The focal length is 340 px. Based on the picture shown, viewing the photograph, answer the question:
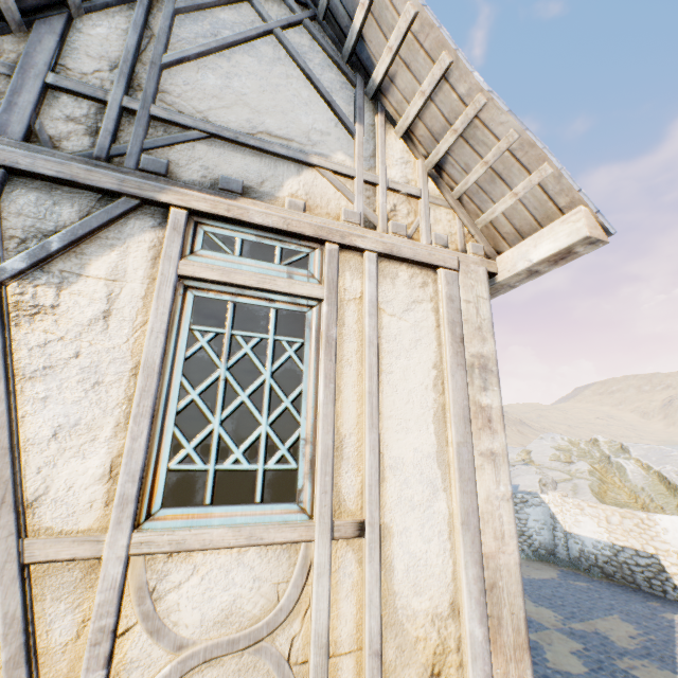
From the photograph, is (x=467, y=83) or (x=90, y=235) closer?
(x=90, y=235)

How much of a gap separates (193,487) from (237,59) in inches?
126

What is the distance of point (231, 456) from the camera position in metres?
1.87

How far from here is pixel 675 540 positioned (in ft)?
42.8

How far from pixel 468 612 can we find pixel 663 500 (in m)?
22.4

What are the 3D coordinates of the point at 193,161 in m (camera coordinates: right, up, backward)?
(-1.02, 1.24, -2.37)

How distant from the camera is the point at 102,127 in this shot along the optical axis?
2164 mm

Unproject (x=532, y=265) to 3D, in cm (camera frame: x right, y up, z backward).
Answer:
(159, 60, -279)

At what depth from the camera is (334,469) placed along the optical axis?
2.04m

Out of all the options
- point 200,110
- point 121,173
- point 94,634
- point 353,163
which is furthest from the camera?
point 353,163

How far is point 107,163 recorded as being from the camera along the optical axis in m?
2.10

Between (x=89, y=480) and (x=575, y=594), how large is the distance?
59.3ft

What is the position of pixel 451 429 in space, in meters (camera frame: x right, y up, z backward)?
(0.79, -0.64, -2.38)

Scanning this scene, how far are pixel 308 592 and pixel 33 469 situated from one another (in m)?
1.48

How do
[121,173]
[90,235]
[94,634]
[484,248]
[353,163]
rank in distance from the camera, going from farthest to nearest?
[484,248] > [353,163] > [121,173] > [90,235] > [94,634]

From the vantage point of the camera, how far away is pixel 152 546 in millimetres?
1617

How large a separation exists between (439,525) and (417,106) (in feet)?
10.7

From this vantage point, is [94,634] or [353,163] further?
[353,163]

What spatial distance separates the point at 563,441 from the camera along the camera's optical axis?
2750 cm

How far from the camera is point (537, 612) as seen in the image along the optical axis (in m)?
11.7

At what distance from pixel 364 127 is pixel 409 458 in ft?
9.26

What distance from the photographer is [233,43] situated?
8.99 feet

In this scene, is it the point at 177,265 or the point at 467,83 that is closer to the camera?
the point at 177,265
